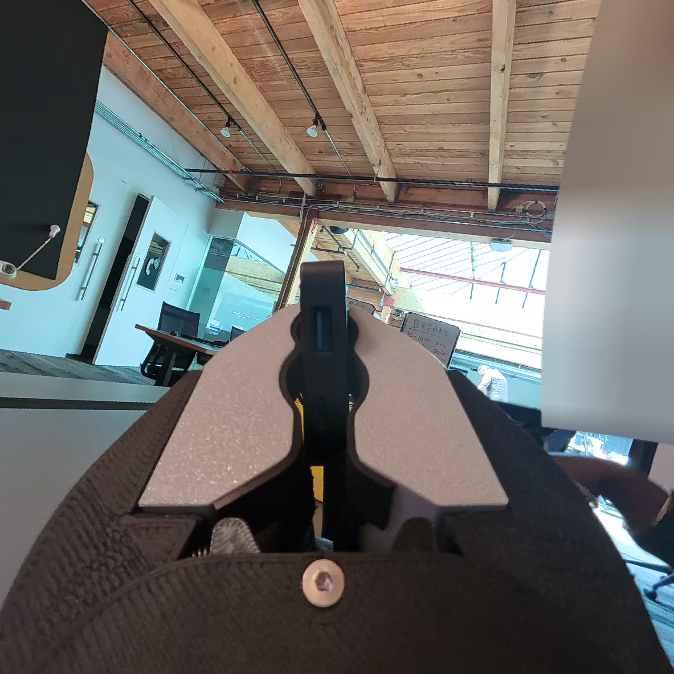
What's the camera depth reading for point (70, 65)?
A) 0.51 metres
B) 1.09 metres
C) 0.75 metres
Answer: A
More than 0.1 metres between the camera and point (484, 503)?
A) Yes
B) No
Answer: B
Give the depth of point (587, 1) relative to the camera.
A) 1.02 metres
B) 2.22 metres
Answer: B
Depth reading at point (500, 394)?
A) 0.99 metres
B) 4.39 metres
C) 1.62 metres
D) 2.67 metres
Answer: B
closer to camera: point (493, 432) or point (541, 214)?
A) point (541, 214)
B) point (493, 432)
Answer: B
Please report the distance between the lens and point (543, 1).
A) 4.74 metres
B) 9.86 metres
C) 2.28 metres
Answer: C
